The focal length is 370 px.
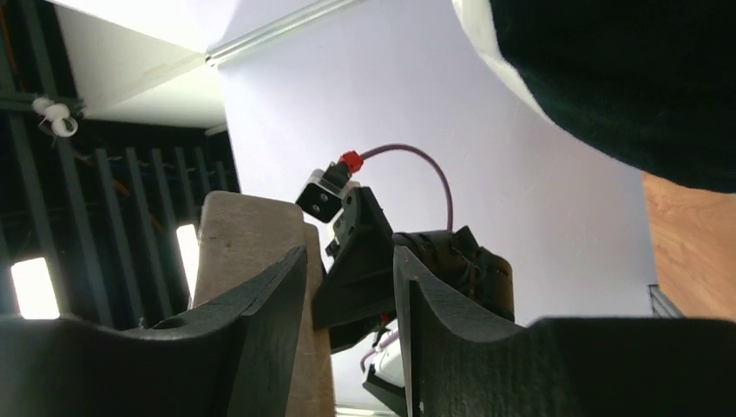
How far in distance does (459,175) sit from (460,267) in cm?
48.2

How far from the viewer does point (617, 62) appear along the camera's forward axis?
0.495 ft

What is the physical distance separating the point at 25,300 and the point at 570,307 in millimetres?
1794

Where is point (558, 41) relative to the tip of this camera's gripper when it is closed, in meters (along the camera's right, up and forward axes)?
(0.091, 0.092, 0.014)

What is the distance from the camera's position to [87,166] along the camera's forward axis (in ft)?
5.250

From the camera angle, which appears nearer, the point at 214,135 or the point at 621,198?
the point at 621,198

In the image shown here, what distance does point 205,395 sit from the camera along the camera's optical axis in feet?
0.189

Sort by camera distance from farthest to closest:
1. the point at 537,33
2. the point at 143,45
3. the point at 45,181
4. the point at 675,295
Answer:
1. the point at 45,181
2. the point at 143,45
3. the point at 675,295
4. the point at 537,33

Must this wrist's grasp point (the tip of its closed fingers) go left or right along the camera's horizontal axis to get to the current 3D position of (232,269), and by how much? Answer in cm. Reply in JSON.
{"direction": "left", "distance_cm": 7.2}

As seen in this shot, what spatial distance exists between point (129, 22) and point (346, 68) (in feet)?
1.476

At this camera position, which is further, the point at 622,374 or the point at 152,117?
the point at 152,117

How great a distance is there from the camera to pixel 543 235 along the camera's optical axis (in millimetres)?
766

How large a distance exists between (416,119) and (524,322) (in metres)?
0.506

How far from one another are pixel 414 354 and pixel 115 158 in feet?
6.468

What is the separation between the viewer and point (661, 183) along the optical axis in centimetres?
54.1

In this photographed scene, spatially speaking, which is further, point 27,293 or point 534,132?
point 27,293

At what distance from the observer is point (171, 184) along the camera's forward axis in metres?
1.905

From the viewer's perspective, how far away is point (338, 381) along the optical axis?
1008mm

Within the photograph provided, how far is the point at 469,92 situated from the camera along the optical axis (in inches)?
30.89

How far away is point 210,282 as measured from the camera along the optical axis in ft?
0.698

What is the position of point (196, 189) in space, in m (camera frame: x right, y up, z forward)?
(-0.906, 0.089, 2.006)

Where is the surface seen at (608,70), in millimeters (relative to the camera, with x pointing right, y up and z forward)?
(102, 56, 154)

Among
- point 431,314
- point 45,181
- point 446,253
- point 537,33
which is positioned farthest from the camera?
point 45,181

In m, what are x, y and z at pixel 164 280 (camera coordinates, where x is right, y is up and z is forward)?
(-1.001, -0.369, 1.856)

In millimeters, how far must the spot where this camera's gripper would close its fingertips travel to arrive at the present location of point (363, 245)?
130

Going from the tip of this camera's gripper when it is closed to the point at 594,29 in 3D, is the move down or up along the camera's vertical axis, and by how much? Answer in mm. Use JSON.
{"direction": "up", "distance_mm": 92}

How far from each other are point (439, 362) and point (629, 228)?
806mm
